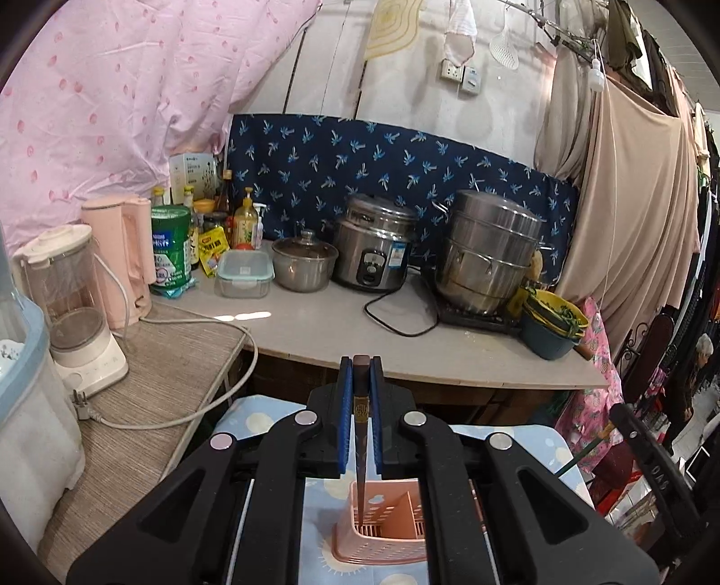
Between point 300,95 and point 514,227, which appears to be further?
point 300,95

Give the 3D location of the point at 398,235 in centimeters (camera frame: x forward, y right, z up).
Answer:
(75.4, 10.6, 15.6)

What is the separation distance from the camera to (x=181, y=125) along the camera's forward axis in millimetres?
588

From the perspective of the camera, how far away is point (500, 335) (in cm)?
74.8

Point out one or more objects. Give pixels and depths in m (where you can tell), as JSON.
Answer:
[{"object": "dark brown chopstick", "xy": [361, 445]}, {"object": "pink slotted utensil basket", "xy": [383, 537]}, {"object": "rice cooker", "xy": [375, 245], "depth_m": 0.743}, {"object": "counter", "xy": [341, 328], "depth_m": 0.629}, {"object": "blender", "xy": [74, 315]}, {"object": "steel steamer pot", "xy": [490, 258], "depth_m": 0.649}]

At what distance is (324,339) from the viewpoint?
57.8cm

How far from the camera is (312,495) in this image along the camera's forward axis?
0.30 m

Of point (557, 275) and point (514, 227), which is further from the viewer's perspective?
point (557, 275)

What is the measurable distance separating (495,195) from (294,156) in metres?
0.70

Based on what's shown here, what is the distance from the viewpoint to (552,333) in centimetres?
62.2

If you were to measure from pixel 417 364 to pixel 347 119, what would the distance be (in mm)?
821

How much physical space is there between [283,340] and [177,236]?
343 millimetres

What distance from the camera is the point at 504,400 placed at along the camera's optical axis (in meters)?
0.76

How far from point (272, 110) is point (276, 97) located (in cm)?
6.0

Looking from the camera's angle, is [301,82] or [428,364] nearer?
[428,364]

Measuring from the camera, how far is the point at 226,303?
607 mm

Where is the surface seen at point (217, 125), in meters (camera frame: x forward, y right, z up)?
(0.737, -0.498, 0.574)

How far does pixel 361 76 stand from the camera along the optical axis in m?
0.84
